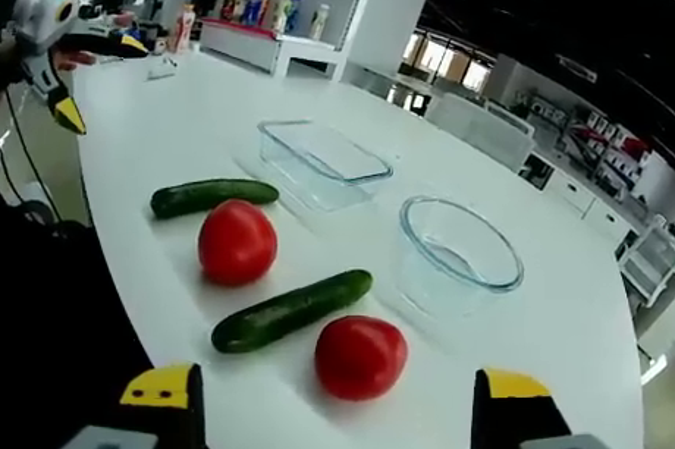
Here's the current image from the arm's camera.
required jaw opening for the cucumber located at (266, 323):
2.9cm
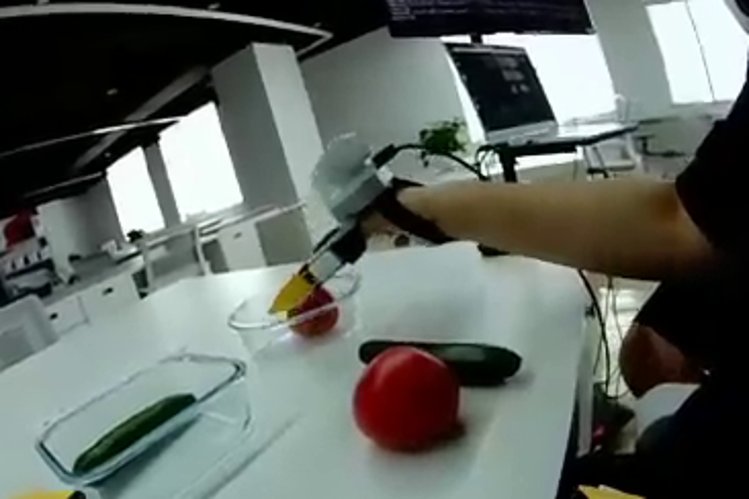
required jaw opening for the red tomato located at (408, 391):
7.2cm
